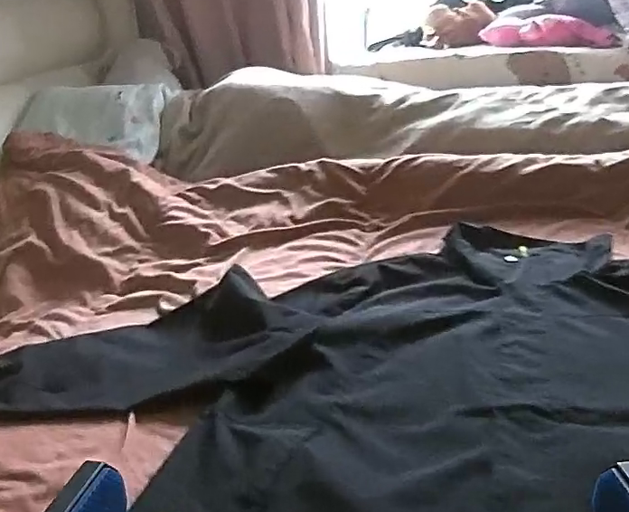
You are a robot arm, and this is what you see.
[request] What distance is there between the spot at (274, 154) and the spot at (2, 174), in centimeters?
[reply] 61.1 centimeters
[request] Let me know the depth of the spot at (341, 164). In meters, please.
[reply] 1.016 meters
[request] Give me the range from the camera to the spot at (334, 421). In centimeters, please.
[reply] 45.0 centimeters
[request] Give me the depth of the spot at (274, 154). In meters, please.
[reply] 1.194 meters
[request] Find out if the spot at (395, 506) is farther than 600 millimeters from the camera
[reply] nope
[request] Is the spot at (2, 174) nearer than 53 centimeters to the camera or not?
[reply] nope
